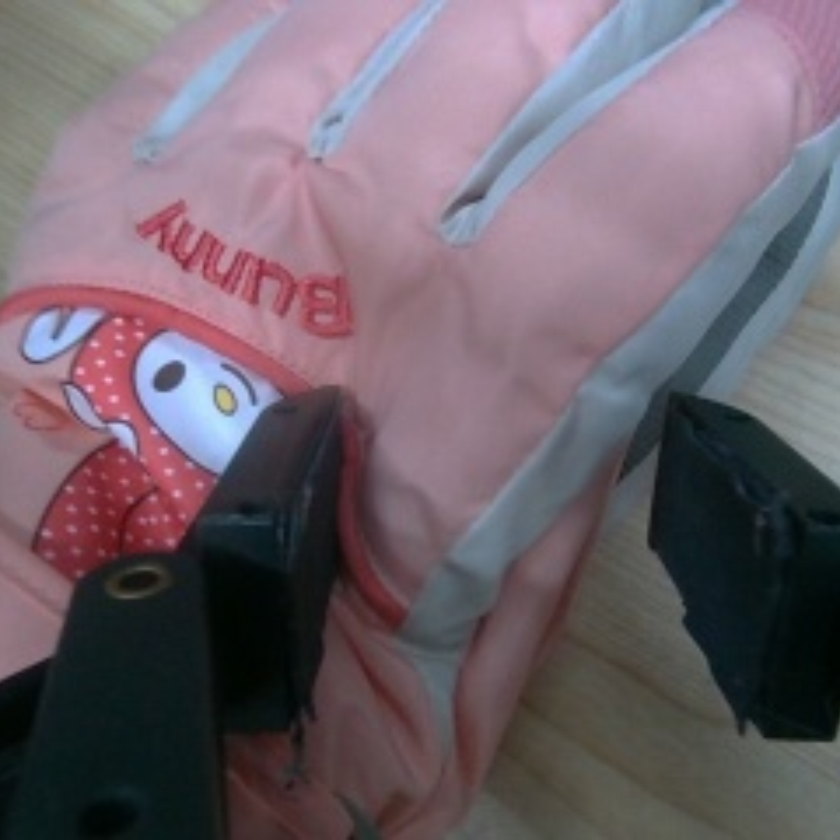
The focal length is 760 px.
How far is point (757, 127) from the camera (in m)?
0.083
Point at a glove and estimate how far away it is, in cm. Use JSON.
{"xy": [470, 208], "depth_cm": 7.9}
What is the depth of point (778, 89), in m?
0.081
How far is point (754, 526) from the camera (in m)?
0.075
